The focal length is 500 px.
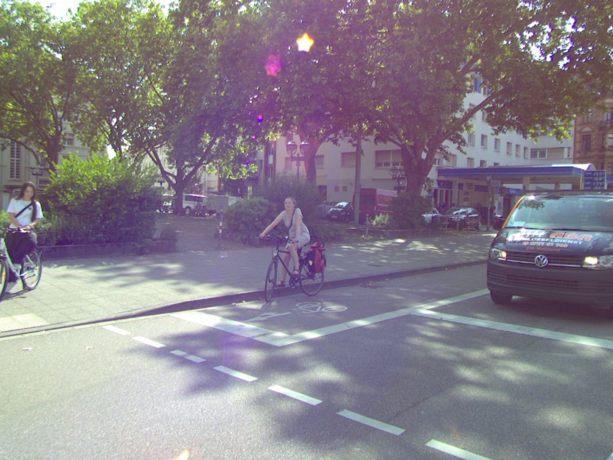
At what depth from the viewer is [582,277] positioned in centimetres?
792

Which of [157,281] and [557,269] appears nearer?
[557,269]

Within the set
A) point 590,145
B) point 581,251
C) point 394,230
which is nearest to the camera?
point 581,251

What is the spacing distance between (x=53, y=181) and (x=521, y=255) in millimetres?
10672

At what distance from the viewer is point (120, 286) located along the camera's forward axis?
7.97 meters

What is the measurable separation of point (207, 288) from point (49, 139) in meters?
42.4

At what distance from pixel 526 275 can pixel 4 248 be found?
7.91 metres

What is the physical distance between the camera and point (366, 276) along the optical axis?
11180 millimetres

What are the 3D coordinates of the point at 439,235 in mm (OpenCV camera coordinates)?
(6133, 234, 24682)

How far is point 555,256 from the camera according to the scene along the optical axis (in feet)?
26.6

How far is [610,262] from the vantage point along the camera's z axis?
7986mm

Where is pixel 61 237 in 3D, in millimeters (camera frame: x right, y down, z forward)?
(-5667, 190, 10813)

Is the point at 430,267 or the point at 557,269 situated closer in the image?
the point at 557,269

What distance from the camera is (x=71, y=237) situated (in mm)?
10880

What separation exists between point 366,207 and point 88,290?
2892 cm

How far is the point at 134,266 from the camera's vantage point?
10.1m

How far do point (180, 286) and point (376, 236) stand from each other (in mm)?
13939

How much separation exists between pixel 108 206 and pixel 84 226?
0.98 metres

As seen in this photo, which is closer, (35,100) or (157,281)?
(157,281)

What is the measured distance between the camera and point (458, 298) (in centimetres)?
935

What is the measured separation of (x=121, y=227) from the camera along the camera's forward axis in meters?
11.9

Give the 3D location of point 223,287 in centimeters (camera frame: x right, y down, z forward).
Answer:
(-145, 96, 856)

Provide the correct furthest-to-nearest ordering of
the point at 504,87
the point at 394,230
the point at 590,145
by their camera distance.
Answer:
1. the point at 590,145
2. the point at 504,87
3. the point at 394,230
